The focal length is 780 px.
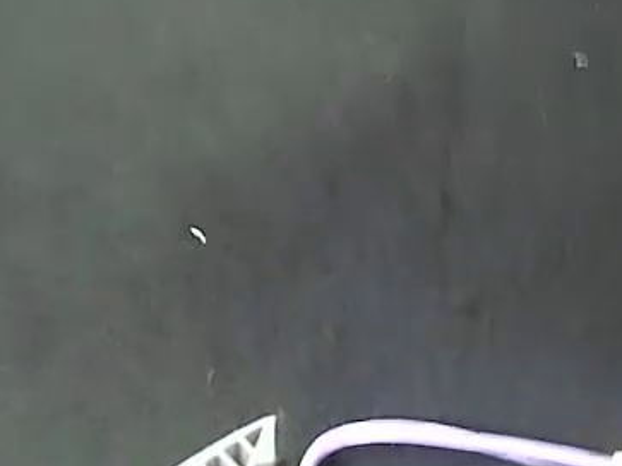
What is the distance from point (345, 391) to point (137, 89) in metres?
0.143

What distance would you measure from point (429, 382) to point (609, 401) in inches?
2.38

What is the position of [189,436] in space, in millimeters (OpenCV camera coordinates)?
(-45, 75, 288)

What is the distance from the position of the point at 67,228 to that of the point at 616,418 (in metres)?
0.214

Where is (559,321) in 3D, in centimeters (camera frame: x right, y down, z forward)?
(8.6, 3.0, 26.7)

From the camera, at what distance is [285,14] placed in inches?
11.90

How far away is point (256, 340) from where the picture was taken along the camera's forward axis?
287 mm

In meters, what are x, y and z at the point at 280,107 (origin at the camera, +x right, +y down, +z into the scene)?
(-0.012, -0.048, 0.297)

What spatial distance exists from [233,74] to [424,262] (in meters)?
0.104

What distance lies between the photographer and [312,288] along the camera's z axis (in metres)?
0.285

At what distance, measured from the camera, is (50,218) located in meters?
0.311

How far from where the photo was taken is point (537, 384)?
0.266 meters

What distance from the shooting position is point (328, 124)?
0.293 m

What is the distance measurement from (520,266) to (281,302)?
0.087 meters

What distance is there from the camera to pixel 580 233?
0.269 meters

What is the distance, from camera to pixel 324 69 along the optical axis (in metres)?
0.296

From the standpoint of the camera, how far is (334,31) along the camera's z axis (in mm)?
297

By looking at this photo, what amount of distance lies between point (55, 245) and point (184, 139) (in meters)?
0.066
